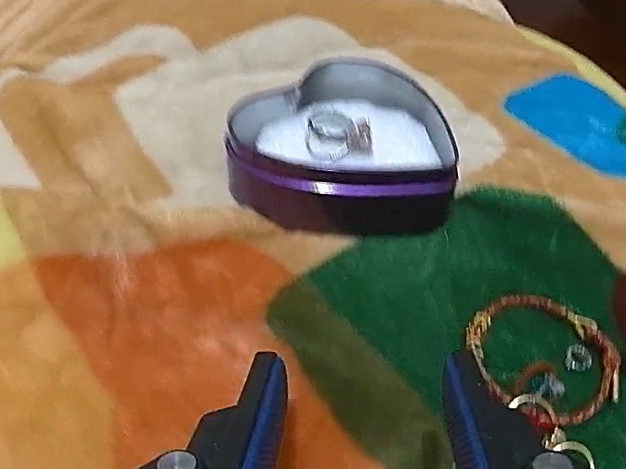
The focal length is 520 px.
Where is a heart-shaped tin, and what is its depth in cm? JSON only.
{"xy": [340, 187], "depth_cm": 20.4}
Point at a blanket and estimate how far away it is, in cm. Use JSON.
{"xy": [45, 132], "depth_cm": 21.9}
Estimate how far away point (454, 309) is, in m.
0.200
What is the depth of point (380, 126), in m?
0.243
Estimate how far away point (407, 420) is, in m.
0.165
